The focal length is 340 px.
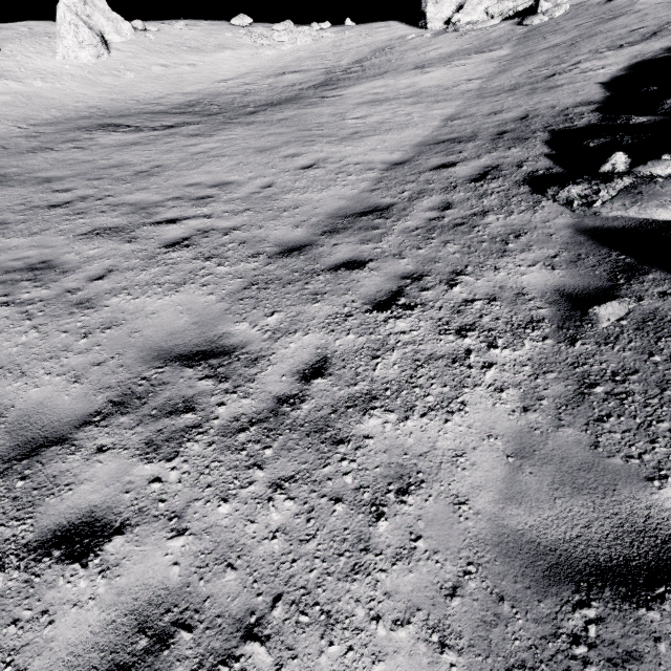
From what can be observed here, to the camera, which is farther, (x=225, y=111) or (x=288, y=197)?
(x=225, y=111)

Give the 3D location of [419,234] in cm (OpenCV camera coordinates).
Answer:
(136, -163, 541)

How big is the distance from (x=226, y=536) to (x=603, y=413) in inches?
126

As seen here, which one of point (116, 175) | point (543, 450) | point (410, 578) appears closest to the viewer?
point (410, 578)

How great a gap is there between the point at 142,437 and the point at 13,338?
2738 millimetres

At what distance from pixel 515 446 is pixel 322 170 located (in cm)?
750

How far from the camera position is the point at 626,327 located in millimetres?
3393

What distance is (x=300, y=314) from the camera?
13.8 feet

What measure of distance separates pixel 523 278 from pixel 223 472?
4071mm

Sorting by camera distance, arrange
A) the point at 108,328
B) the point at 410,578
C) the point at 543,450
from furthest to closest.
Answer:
the point at 108,328 → the point at 543,450 → the point at 410,578

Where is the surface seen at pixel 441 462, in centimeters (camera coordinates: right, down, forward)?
(89, 106, 279)

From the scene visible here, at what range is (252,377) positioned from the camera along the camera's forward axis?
360 centimetres

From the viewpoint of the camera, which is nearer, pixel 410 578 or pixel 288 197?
pixel 410 578

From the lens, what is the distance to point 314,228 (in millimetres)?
6125

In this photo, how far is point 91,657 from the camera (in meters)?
2.04

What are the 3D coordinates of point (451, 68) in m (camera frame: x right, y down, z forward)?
(4.85, -11.17, 14.05)

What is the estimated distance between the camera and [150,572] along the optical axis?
2346 millimetres

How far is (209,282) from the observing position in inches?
197

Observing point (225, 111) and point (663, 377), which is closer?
point (663, 377)

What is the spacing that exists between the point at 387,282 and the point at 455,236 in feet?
5.29

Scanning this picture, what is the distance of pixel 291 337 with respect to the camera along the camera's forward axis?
13.0 ft

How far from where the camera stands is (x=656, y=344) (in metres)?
3.17

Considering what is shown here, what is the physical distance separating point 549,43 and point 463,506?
18.3m
